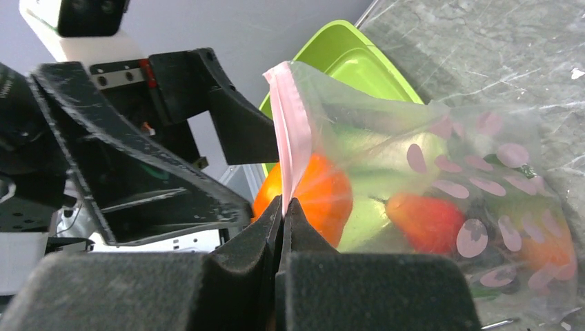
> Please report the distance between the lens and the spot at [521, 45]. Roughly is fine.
~36 centimetres
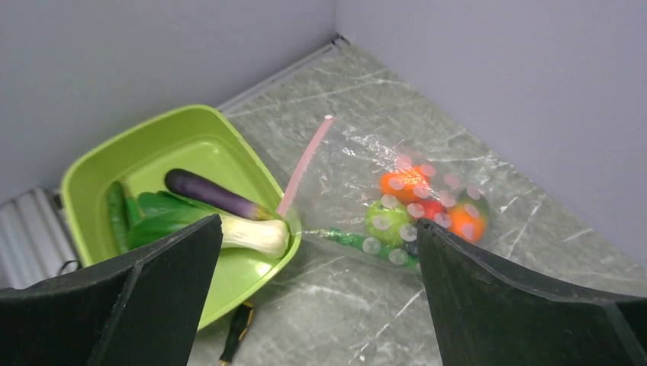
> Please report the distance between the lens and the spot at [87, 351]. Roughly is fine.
~7 centimetres
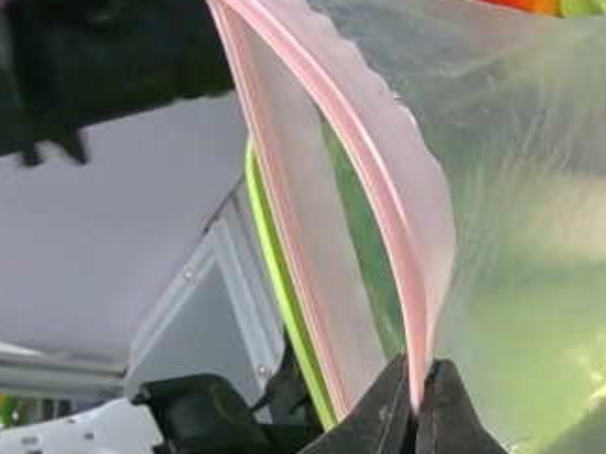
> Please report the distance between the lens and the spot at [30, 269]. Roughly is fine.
~79 centimetres
